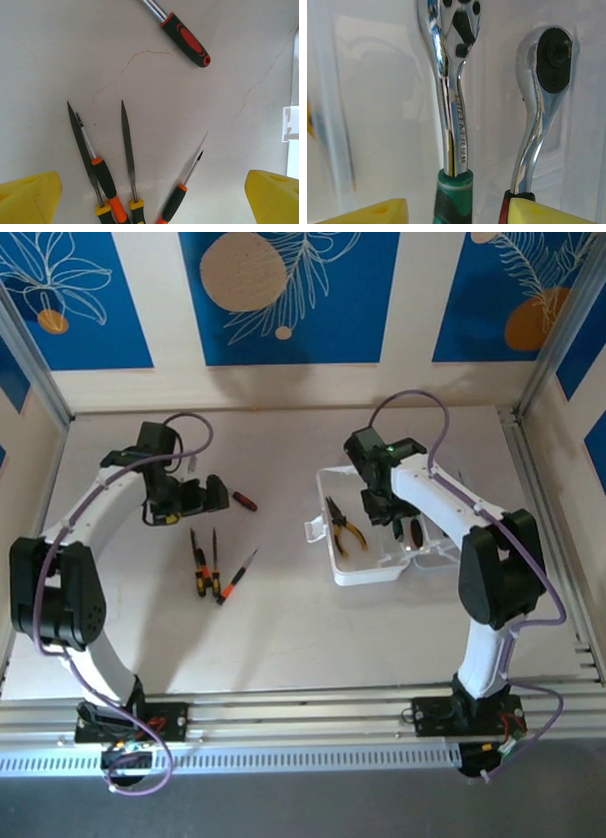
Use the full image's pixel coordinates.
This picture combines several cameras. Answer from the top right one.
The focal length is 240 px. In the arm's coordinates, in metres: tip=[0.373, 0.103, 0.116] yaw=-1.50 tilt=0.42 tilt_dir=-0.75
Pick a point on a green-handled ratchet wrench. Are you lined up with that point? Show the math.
Green-handled ratchet wrench: pixel (452, 120)
Spot straight below the gripper: (454, 202)
Error right in the picture ≈ 0.000 m
Error up in the picture ≈ 0.034 m
Picture right, in the arm's axes = (cos(yaw), sin(yaw)) = (cos(-1.50), sin(-1.50)) = (0.071, -0.997)
Picture up, in the arm's axes = (-sin(yaw), cos(yaw)) = (0.997, 0.071)
Move = error right * picture right + error up * picture up = 0.000 * (0.071, -0.997) + 0.034 * (0.997, 0.071) = (0.034, 0.002) m
Goal = tip + move = (0.373, 0.103) + (0.034, 0.002) = (0.407, 0.105) m
Length of the move = sqrt(0.034^2 + 0.002^2) = 0.034 m
Lined up (within 0.02 m)? 0.034 >= 0.02, so no
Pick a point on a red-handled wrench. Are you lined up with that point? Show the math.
Red-handled wrench: pixel (535, 120)
Spot straight below the gripper: (454, 202)
Error right in the picture ≈ 0.041 m
Error up in the picture ≈ 0.032 m
Picture right, in the arm's axes = (cos(yaw), sin(yaw)) = (cos(-1.50), sin(-1.50)) = (0.071, -0.997)
Picture up, in the arm's axes = (-sin(yaw), cos(yaw)) = (0.997, 0.071)
Move = error right * picture right + error up * picture up = 0.041 * (0.071, -0.997) + 0.032 * (0.997, 0.071) = (0.035, -0.039) m
Goal = tip + move = (0.373, 0.103) + (0.035, -0.039) = (0.408, 0.064) m
Length of the move = sqrt(0.035^2 + (-0.039)^2) = 0.052 m
Lined up (within 0.02 m)? 0.052 >= 0.02, so no
